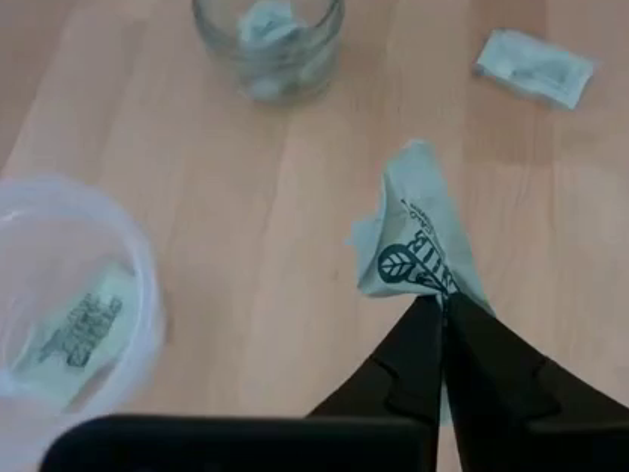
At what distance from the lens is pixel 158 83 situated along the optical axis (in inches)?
11.11

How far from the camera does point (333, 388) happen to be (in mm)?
214

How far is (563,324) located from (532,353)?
0.164m

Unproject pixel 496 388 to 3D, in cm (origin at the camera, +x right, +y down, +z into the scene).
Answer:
(2.4, 2.0, 6.3)

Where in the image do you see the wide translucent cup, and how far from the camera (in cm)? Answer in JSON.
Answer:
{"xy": [18, 310], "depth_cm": 23.6}

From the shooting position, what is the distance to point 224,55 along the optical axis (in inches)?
9.38

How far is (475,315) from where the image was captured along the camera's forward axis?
89mm

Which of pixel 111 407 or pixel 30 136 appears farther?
pixel 30 136

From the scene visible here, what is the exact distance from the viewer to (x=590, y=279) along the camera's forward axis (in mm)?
220

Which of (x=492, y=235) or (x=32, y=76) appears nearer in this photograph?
(x=492, y=235)

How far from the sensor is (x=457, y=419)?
8.2cm

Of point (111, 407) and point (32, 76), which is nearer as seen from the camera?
point (111, 407)

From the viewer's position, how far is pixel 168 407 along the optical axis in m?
0.218

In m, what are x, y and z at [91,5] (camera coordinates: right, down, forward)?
(-0.131, -0.137, 0.308)

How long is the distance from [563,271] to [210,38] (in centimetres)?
20.0

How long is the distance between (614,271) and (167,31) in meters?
0.278

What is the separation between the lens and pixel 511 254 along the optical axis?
228 millimetres

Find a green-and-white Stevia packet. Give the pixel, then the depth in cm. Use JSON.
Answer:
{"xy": [413, 242], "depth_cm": 10.6}

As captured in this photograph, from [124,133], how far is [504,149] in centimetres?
20.1
